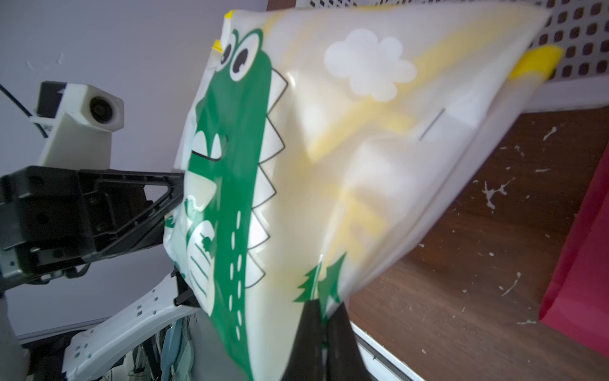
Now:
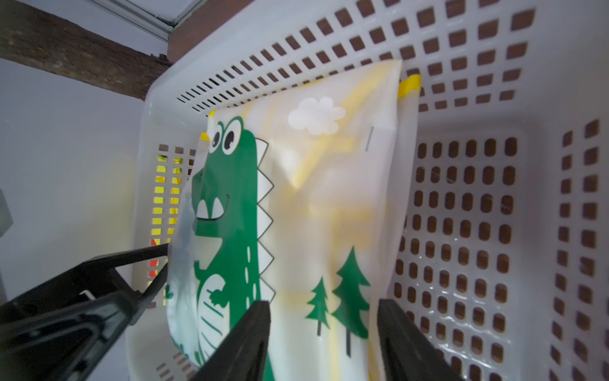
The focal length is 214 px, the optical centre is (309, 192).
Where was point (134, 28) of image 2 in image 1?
out of view
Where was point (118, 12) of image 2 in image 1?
out of view
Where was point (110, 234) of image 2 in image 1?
hidden
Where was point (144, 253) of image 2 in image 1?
moved
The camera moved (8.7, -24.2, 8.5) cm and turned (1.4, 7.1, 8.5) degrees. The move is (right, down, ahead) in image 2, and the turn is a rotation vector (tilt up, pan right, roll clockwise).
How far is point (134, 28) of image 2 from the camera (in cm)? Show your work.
Match in image 1: out of view, so can't triangulate
Depth by eye ≈ 47.7 cm
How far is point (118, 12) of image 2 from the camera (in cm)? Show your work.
Match in image 1: out of view, so can't triangulate
Depth by eye ≈ 45.2 cm
